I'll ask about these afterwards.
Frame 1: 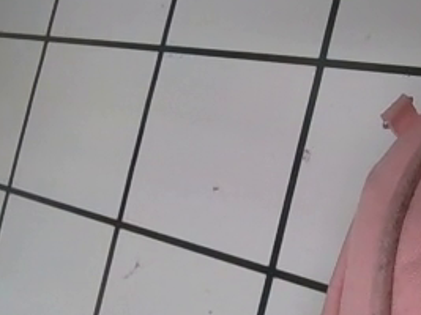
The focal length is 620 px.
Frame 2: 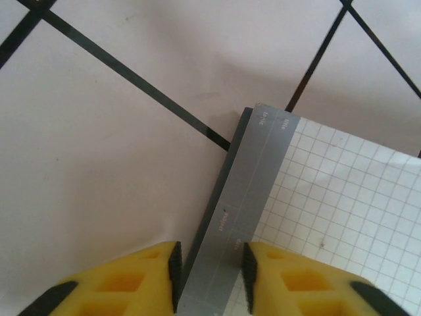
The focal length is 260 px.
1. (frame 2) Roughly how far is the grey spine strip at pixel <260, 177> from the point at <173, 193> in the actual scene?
3.5 cm
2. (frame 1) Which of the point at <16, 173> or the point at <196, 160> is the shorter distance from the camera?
the point at <196, 160>
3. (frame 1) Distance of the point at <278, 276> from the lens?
28.3 cm
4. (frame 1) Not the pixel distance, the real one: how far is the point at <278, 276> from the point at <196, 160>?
7.6 cm
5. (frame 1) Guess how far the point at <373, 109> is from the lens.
27.2 cm
